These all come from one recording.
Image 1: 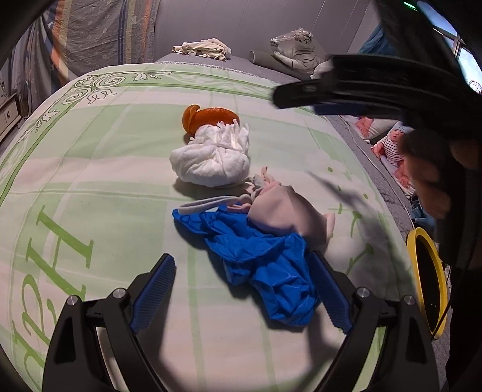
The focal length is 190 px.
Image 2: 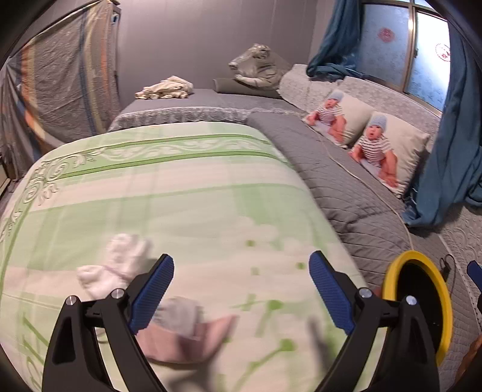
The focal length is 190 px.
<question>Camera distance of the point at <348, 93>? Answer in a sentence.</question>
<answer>It's about 1.020 m away.</answer>
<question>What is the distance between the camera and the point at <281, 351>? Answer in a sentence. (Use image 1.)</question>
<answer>It's roughly 0.090 m from the lens.</answer>
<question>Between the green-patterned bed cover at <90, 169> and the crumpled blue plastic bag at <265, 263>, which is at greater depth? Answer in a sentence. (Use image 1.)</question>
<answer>The green-patterned bed cover lies farther out.</answer>
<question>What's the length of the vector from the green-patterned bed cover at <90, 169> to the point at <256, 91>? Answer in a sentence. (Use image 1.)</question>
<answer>The distance is about 0.361 m.</answer>
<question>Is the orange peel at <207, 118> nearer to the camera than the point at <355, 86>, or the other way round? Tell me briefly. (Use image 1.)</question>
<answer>Looks like the point at <355, 86>.</answer>
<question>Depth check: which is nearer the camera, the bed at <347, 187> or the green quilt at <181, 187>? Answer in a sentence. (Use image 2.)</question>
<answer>The nearer one is the green quilt.</answer>
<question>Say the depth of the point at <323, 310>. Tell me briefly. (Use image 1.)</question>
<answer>Roughly 0.115 m.</answer>
